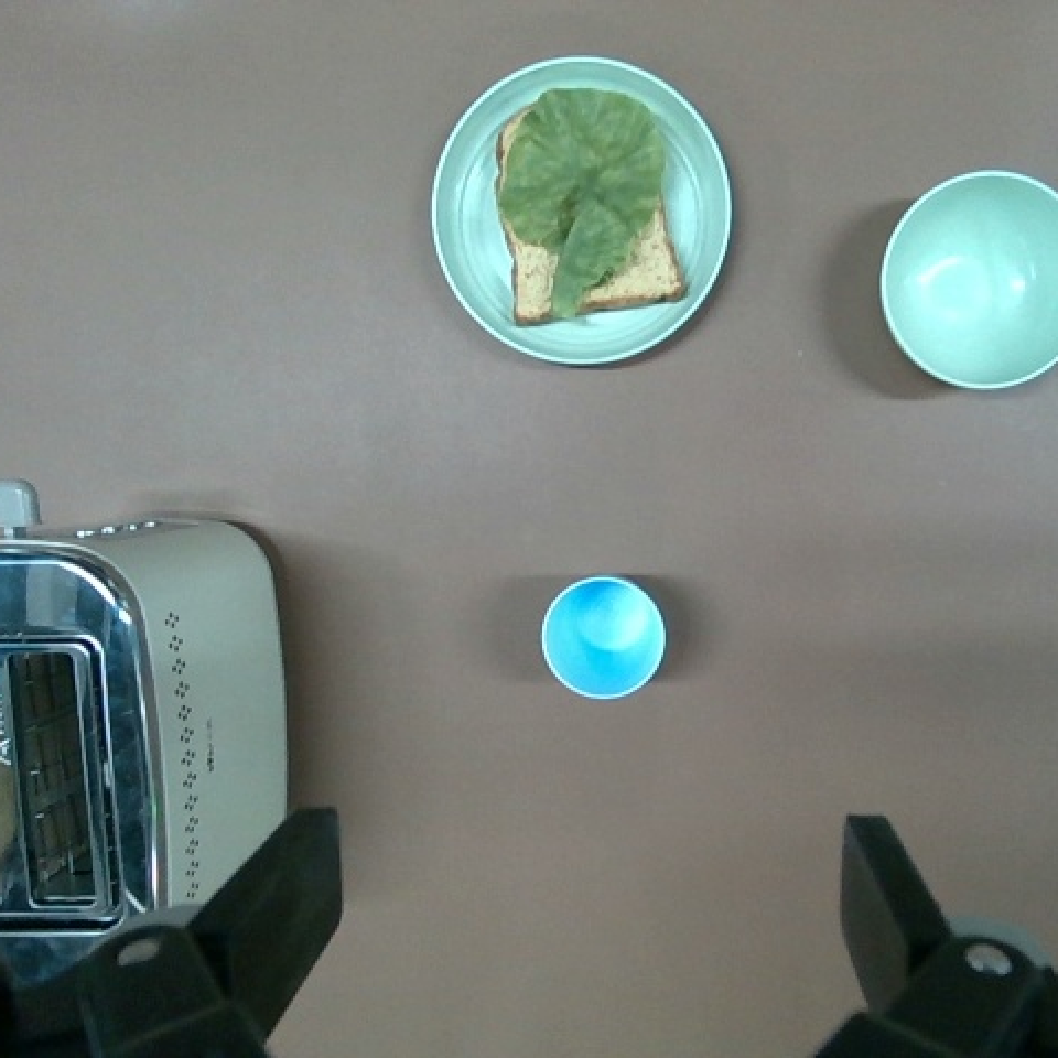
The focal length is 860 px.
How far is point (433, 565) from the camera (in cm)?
61.7
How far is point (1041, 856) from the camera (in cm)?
62.8
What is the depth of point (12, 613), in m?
0.441
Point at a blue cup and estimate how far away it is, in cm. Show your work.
Pixel: (602, 629)
Endpoints: (543, 637), (664, 637)
Size in the image = 664 − 543 = 121 px
Real size ≈ 8.3 cm
Depth = focal length × real size ÷ size in the image = 860 × 8.3 ÷ 121 = 59.0 cm
